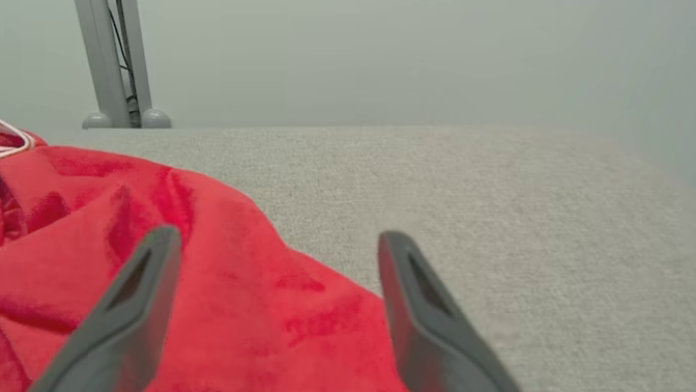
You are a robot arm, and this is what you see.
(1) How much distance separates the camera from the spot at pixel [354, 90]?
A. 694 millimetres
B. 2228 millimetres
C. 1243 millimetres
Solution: A.
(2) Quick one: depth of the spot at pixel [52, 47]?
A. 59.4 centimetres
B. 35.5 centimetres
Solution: A.
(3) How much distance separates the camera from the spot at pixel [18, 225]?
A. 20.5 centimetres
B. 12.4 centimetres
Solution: A.
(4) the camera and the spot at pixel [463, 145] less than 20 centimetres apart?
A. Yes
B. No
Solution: B.
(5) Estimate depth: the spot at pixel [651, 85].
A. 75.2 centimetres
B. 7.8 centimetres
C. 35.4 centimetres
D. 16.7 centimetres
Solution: A.
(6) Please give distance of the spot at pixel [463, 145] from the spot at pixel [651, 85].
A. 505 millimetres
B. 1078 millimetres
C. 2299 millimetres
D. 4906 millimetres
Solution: A.
